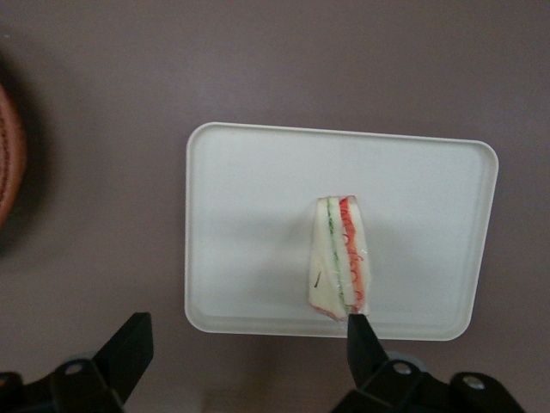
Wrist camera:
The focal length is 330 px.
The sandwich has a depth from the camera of 37.5 centimeters.
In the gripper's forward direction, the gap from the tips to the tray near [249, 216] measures 25.8 centimeters.
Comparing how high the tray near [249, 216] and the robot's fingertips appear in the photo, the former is higher.
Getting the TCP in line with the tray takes 2.1 centimeters to the left and 0.3 centimeters up.
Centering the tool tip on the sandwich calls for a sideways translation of 8.5 centimeters to the right.
